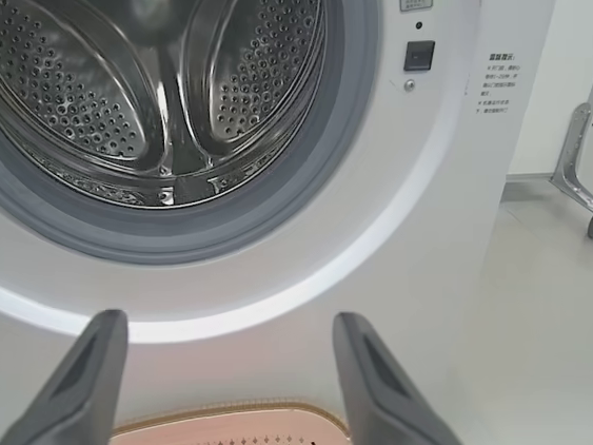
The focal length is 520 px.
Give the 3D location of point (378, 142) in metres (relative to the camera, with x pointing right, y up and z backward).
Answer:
(0.068, 0.063, -0.444)

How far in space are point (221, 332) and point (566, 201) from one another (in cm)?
108.6

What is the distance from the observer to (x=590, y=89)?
113.6 cm

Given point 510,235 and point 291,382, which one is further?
point 510,235

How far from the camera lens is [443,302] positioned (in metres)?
0.526

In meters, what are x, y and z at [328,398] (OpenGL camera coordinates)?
(0.036, -0.194, -0.555)

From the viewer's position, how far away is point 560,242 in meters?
1.119

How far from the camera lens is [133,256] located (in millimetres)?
435

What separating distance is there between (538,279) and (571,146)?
0.368 metres

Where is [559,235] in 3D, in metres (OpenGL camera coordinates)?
(0.554, -0.033, -1.142)

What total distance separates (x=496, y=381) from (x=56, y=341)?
61.3 cm

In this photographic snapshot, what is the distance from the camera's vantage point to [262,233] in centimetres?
45.3

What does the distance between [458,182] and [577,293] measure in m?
0.647

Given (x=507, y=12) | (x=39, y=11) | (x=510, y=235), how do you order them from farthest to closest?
(x=510, y=235), (x=39, y=11), (x=507, y=12)

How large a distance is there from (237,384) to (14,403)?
0.221 m

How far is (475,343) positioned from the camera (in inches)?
32.47

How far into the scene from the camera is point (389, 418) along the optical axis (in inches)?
2.84

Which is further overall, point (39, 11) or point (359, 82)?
point (39, 11)

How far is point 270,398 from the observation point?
534mm

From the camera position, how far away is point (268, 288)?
48.3 centimetres

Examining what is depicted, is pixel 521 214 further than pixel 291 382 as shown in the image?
Yes

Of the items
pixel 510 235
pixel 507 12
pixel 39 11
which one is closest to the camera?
pixel 507 12

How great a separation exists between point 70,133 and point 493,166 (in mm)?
590
